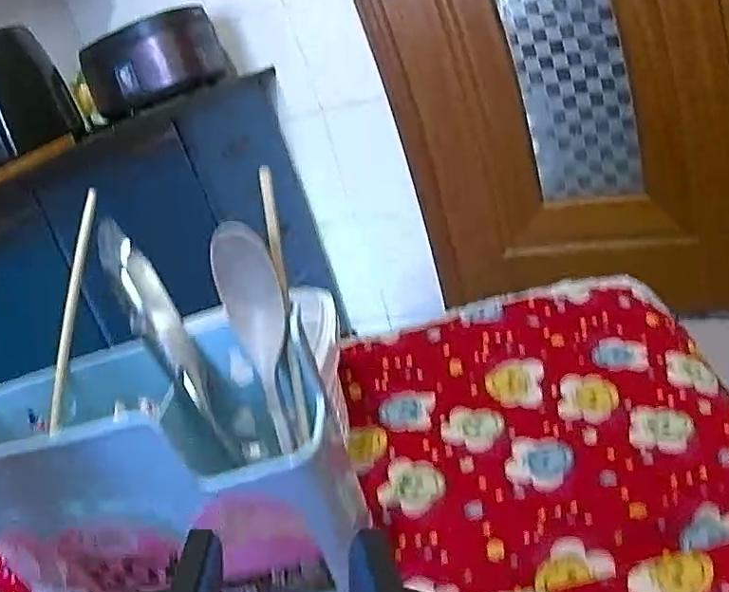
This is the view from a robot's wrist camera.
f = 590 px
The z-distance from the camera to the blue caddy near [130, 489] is 19.9 cm.
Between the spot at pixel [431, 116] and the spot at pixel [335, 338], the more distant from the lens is the spot at pixel [431, 116].
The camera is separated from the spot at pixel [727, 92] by 104.7 cm.
